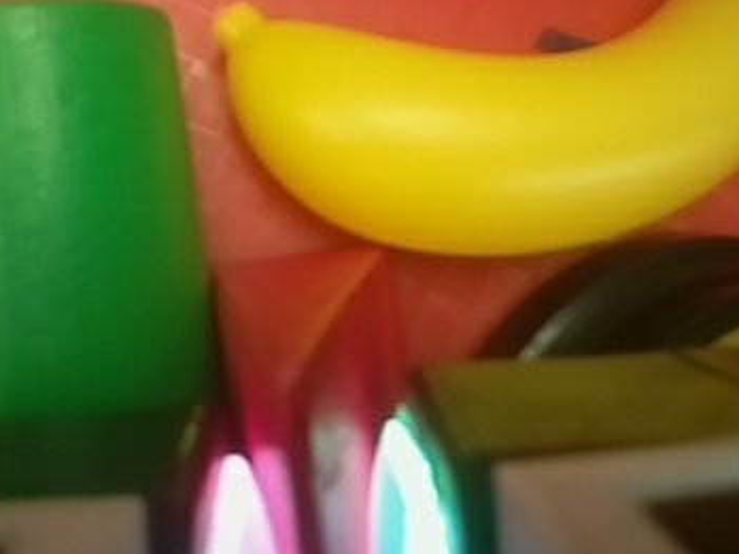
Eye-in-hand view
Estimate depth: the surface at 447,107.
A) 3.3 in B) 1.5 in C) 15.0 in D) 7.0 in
A) 3.3 in
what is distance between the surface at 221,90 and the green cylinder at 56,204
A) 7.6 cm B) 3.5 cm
B) 3.5 cm
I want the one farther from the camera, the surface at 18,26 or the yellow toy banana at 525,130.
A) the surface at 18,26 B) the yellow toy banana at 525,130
B) the yellow toy banana at 525,130
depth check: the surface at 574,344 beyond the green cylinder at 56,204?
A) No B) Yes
B) Yes
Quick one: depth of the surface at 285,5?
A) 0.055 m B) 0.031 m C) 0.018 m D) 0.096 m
D) 0.096 m
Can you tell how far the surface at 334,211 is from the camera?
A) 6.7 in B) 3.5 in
B) 3.5 in
